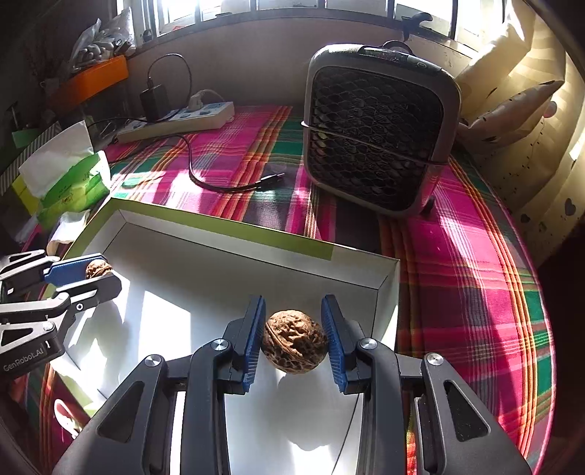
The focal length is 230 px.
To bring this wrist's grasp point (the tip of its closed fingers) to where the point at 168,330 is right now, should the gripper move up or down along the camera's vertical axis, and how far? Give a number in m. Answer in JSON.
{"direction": "down", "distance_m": 0.019}

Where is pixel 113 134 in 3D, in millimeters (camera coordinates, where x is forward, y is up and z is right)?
(383, 279, -444)

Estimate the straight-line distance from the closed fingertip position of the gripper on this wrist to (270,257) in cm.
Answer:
3.6

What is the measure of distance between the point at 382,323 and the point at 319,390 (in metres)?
0.050

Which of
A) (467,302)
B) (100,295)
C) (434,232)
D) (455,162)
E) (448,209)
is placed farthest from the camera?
(455,162)

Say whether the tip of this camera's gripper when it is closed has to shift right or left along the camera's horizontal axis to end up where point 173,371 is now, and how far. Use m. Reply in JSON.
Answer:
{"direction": "left", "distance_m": 0.044}

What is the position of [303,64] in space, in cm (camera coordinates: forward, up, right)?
(34.4, 36.3, 2.5)

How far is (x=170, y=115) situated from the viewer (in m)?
0.323

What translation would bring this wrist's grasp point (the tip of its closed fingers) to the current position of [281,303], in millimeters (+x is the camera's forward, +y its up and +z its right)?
(6, 1, -7)

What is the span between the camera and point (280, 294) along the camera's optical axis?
139 mm

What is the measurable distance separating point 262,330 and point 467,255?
0.607 ft

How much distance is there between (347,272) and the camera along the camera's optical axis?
0.131 metres

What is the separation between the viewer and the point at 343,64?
109mm

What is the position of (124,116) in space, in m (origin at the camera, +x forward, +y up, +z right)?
(0.423, 0.364, -0.468)

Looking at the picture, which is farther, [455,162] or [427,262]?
[455,162]

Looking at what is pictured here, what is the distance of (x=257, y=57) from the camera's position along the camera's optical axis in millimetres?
343

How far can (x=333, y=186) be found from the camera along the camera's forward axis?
180mm

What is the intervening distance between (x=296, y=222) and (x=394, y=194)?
0.262 feet

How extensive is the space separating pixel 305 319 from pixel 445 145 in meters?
0.138

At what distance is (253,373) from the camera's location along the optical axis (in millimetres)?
77

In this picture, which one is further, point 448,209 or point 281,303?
point 448,209

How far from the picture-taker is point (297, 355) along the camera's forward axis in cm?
8.8

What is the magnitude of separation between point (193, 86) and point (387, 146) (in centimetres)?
50.1

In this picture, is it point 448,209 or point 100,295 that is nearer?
point 100,295

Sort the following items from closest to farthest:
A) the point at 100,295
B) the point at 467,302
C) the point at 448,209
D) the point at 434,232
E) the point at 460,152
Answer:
the point at 100,295 < the point at 467,302 < the point at 434,232 < the point at 448,209 < the point at 460,152

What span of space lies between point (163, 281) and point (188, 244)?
3.5 centimetres

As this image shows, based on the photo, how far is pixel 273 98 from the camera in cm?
40.8
